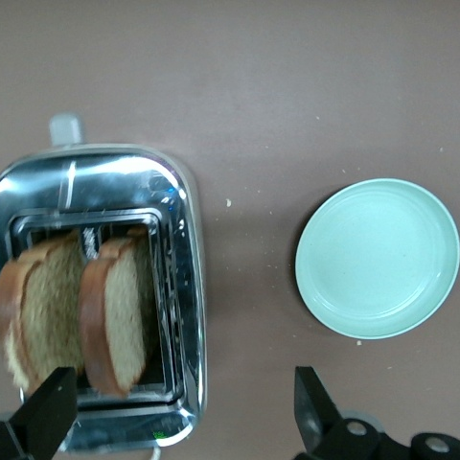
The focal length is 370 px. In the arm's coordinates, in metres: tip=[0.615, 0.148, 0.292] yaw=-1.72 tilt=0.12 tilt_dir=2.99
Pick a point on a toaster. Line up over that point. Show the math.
Toaster: pixel (189, 287)
Spot straight below the gripper: (196, 283)
Gap right in the picture: about -0.006 m
Gap up in the picture: about -0.002 m
Picture right, in the arm's axes = (cos(yaw), sin(yaw)) = (cos(-1.72), sin(-1.72)) = (-0.149, -0.989)
Picture up, in the arm's axes = (-sin(yaw), cos(yaw)) = (0.989, -0.149)
Move = gap right * picture right + gap up * picture up = -0.006 * (-0.149, -0.989) + (-0.002) * (0.989, -0.149) = (-0.001, 0.006) m
New position = tip + move = (0.615, 0.148) + (-0.001, 0.006) = (0.614, 0.154) m
Distance to move = sqrt((-0.001)^2 + 0.006^2) = 0.006 m
Lined up to begin with (within 0.02 m)? 0.006 < 0.02, so yes
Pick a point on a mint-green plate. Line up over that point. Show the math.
Mint-green plate: pixel (379, 257)
Spot straight below the gripper: (196, 283)
Gap right in the picture: about 0.220 m
Gap up in the picture: about -0.031 m (as if seen from straight overhead; perspective puts the point's pixel above the landing spot)
Picture right, in the arm's axes = (cos(yaw), sin(yaw)) = (cos(-1.72), sin(-1.72)) = (-0.149, -0.989)
Picture up, in the arm's axes = (-sin(yaw), cos(yaw)) = (0.989, -0.149)
Move = gap right * picture right + gap up * picture up = 0.220 * (-0.149, -0.989) + (-0.031) * (0.989, -0.149) = (-0.063, -0.213) m
New position = tip + move = (0.615, 0.148) + (-0.063, -0.213) = (0.552, -0.065) m
Distance to move = sqrt((-0.063)^2 + (-0.213)^2) = 0.222 m
Lined up to begin with (within 0.02 m)? 0.222 >= 0.02, so no
